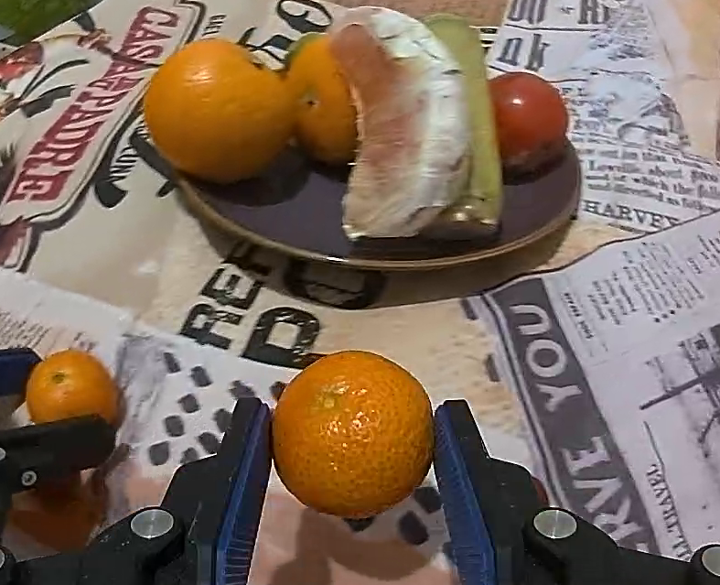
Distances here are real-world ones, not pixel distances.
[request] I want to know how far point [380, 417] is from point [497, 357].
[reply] 9.8 cm
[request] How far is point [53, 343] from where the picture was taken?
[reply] 20.9 cm
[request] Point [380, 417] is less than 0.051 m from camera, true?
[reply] no
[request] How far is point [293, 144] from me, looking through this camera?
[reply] 27.7 cm
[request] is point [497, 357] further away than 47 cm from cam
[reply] no
